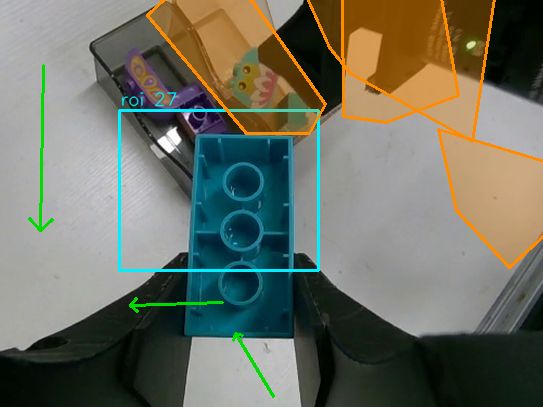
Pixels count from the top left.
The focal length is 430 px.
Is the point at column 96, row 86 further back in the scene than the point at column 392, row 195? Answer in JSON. {"value": false}
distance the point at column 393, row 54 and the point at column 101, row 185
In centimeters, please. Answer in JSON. {"value_cm": 26.4}
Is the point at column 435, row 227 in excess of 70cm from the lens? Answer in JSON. {"value": false}
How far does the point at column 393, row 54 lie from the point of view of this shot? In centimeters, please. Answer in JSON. {"value_cm": 24.4}
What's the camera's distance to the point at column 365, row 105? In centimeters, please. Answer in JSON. {"value_cm": 48.5}
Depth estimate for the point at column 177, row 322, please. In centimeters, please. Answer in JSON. {"value_cm": 11.2}
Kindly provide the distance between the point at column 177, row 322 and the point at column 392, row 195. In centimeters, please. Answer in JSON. {"value_cm": 40.7}
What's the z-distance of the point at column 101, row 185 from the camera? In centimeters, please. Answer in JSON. {"value_cm": 37.2}
